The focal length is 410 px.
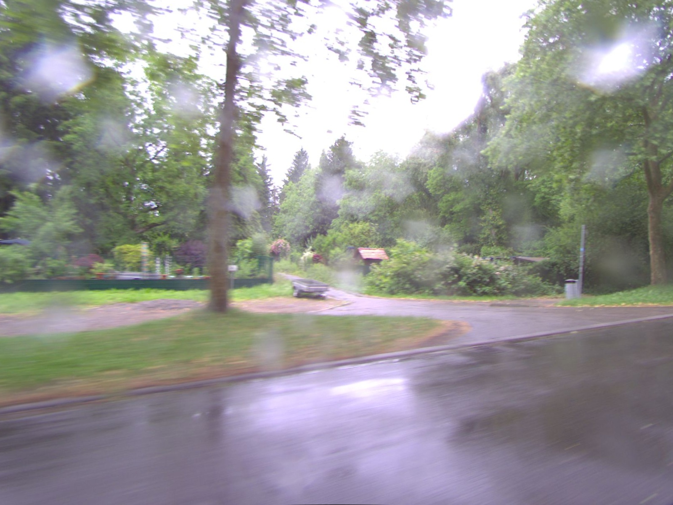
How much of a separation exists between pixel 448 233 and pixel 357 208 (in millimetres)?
17109

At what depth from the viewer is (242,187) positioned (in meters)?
34.5

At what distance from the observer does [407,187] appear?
64310mm

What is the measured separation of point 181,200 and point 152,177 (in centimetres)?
271

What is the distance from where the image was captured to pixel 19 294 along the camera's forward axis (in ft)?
56.5

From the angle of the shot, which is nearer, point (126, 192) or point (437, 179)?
point (126, 192)

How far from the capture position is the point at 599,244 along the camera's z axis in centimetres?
2323

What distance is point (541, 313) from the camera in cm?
1010

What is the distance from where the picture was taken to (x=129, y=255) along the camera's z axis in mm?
30479

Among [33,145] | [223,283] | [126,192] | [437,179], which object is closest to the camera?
[223,283]

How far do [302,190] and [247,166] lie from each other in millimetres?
43215

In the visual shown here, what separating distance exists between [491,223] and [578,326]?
40776 mm

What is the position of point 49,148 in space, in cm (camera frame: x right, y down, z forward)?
(-1938, -676, 2819)

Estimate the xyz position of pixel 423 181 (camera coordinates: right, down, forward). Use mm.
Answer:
(12261, -9696, 58481)

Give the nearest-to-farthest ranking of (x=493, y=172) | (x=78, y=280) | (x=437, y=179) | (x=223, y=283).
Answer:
(x=223, y=283) < (x=78, y=280) < (x=493, y=172) < (x=437, y=179)

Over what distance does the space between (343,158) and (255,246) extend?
1946cm

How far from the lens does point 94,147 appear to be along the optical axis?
33.3 meters

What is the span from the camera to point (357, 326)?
7.09 m

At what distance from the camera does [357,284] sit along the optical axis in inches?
1012

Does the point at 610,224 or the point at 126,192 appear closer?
the point at 610,224

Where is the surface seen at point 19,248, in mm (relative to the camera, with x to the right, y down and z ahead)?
(-16090, -221, 21162)

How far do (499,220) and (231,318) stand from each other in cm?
4536

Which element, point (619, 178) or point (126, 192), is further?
point (126, 192)
